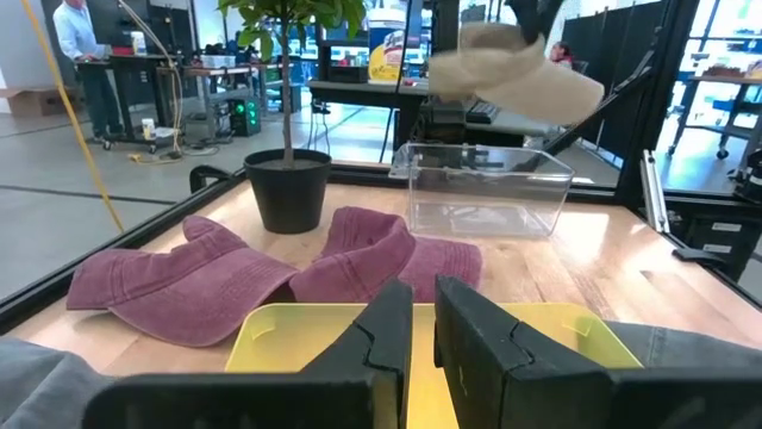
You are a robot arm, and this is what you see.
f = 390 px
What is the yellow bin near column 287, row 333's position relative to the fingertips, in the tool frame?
Left: 8.5 cm / down: 12.8 cm / forward: 15.1 cm
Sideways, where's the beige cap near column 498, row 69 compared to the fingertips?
Right: 11.8 cm
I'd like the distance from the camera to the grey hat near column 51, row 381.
About 22.4 cm
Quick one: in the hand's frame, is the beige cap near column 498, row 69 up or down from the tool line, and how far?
Up: 6.6 cm
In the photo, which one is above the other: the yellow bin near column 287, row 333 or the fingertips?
The fingertips
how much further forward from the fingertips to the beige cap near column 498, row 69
About 37.2 cm
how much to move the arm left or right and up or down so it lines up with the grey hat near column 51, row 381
Left: 20.6 cm / down: 11.1 cm
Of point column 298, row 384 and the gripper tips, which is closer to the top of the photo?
The gripper tips
